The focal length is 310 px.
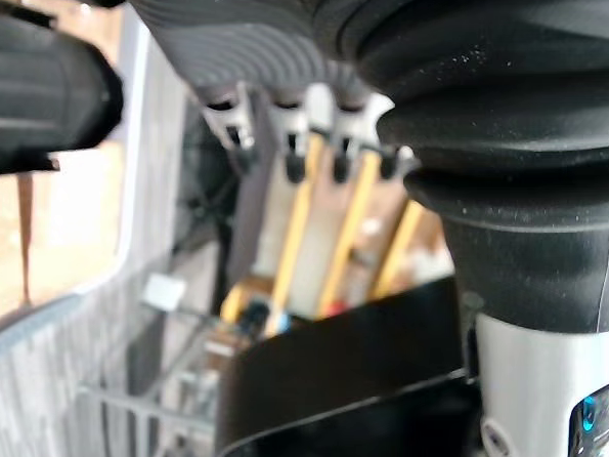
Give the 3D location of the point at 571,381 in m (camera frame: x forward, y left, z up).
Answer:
(0.081, -0.072, -0.041)

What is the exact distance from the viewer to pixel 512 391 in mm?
93

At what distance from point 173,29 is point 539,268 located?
0.11 metres

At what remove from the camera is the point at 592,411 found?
3.71 inches

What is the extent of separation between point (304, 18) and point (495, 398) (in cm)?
13.0

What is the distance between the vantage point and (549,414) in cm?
9.2

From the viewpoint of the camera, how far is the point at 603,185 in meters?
0.05

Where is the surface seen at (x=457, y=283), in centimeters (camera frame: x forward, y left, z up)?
(9.6, -4.8, -1.7)

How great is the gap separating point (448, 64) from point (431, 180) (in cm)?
2.6

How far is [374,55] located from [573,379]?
9.7 cm

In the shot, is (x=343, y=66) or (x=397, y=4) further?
(x=343, y=66)

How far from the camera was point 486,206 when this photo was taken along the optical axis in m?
0.06

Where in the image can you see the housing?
[358,397]

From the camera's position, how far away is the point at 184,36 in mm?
87

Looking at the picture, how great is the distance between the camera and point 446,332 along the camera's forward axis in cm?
17.8

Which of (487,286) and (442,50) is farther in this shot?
(487,286)

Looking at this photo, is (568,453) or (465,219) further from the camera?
(568,453)

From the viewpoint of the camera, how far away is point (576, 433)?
0.10 m
